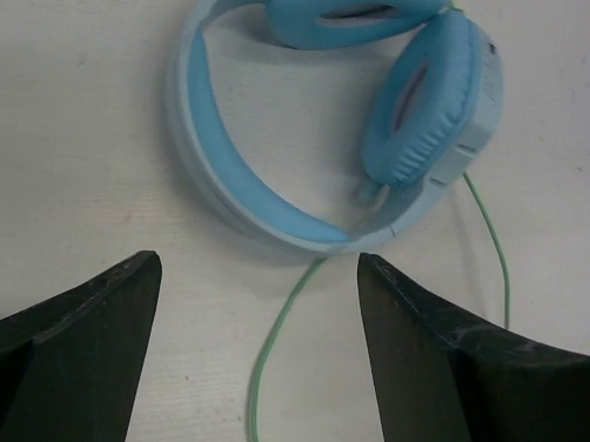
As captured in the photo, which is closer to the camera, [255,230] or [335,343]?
[255,230]

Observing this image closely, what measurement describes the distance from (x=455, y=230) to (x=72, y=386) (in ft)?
1.047

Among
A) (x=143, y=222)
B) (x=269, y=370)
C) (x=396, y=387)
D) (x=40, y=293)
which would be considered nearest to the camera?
(x=396, y=387)

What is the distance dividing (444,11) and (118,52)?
0.207 m

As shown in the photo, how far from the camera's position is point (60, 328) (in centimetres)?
8.4

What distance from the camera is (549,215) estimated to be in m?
0.401

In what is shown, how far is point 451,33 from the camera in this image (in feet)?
0.891

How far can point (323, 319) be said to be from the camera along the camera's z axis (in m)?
0.307

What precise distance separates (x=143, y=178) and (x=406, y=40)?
22.8 centimetres

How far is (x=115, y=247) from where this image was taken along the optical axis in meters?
0.260

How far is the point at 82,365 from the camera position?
0.299 ft

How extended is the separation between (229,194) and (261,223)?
0.023m

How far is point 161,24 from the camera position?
11.16 inches

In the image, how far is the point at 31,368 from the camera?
0.073 m

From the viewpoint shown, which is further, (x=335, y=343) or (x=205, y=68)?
(x=335, y=343)

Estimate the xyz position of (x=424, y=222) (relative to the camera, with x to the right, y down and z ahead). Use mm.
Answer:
(96, 1, 348)

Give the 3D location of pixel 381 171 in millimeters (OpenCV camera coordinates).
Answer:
(53, -31, 286)

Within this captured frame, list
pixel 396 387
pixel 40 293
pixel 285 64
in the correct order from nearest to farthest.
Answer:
1. pixel 396 387
2. pixel 40 293
3. pixel 285 64

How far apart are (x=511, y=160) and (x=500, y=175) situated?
2.0 cm

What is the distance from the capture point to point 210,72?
29.4 centimetres

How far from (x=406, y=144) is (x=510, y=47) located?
8.52 inches

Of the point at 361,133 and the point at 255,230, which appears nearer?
the point at 255,230

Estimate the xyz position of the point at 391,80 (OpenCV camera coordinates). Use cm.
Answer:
(6.6, -9.7, 31.8)
